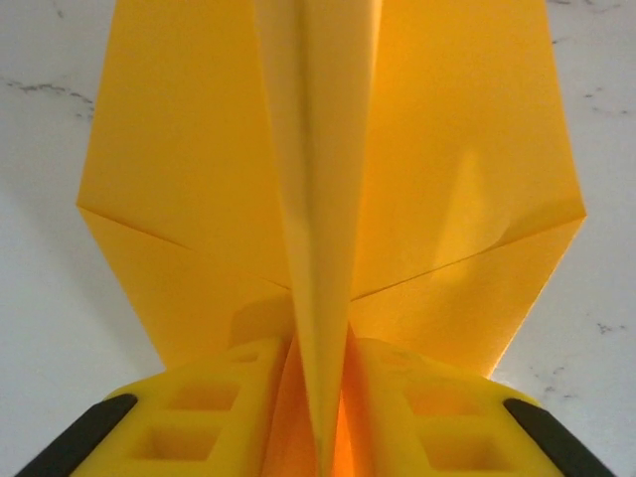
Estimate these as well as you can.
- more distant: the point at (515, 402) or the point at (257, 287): the point at (257, 287)
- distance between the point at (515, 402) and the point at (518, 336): 3.2 cm
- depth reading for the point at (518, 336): 9.1 cm
